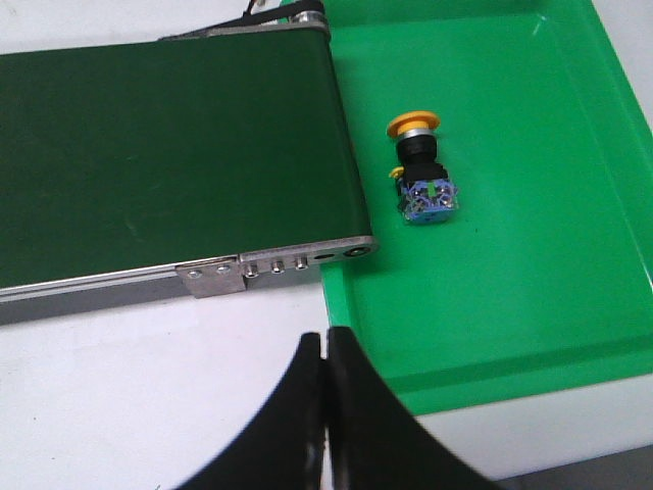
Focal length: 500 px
### What is the depth value of the point at x=611, y=328? Reply in plain English.
13.6 inches or so.

### Can you tell how far the point at x=622, y=113 is from the camera? Reply in plain English.
The depth is 14.9 inches.

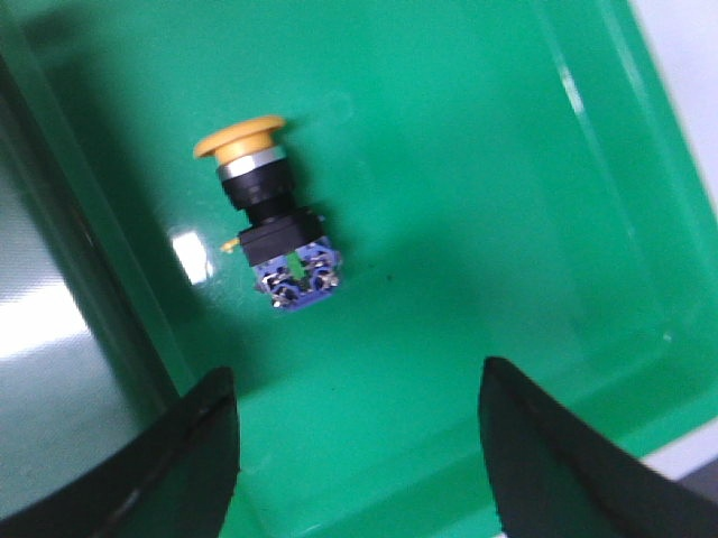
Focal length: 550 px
### What is the depth value of the point at x=251, y=203? Reply in plain English.
8.3 inches or so.

### Can you tell how far the point at x=605, y=475 is from the camera? Reply in plain English.
The depth is 2.9 inches.

